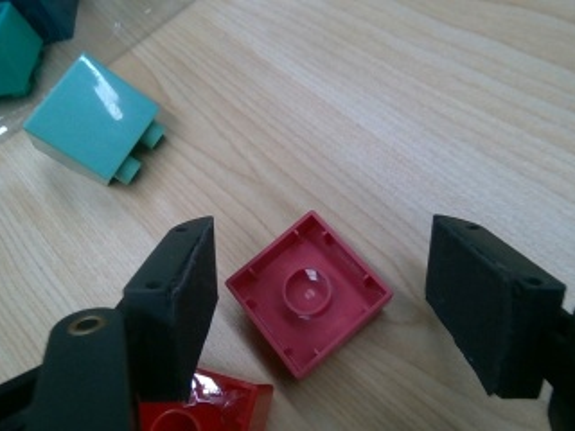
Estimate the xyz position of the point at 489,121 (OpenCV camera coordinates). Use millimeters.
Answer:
(65, -31, 126)

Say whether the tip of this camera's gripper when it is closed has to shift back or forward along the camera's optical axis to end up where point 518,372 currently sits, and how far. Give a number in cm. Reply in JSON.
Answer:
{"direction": "back", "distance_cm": 4.6}

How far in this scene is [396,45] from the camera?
5.67 inches

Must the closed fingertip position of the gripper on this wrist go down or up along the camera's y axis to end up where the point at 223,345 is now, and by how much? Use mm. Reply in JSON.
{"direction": "down", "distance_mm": 31}

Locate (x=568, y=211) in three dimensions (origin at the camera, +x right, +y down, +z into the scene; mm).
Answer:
(80, -1, 110)

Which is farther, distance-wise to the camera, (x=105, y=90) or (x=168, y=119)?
(x=168, y=119)

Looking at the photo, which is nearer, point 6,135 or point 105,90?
point 105,90

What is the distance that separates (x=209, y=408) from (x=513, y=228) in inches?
3.70

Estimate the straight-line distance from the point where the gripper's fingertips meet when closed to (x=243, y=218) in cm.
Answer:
2.8

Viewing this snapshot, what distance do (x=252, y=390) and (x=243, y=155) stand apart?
0.255ft

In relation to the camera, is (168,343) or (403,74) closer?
(168,343)

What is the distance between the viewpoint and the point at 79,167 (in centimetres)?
13.0

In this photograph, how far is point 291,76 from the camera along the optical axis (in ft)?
0.482

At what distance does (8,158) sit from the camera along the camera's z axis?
15.6 centimetres

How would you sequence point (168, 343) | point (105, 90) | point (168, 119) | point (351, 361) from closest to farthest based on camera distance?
1. point (168, 343)
2. point (351, 361)
3. point (105, 90)
4. point (168, 119)

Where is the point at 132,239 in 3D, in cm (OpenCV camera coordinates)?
(-5.2, 0.8, 13.1)

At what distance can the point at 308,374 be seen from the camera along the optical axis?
0.343ft

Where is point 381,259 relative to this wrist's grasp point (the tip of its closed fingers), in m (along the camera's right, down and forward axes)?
(0.018, 0.006, 0.002)

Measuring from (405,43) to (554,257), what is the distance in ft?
0.292

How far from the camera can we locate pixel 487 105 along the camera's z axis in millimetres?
128

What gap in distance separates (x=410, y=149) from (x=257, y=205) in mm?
53

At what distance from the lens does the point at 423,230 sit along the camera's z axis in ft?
0.379

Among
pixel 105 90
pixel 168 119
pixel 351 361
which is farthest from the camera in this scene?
pixel 168 119

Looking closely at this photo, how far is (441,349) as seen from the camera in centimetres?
10.2

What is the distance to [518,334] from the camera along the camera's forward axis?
0.211 ft

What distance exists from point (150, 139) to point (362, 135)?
7.4 centimetres

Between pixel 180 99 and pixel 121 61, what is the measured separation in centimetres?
3.9
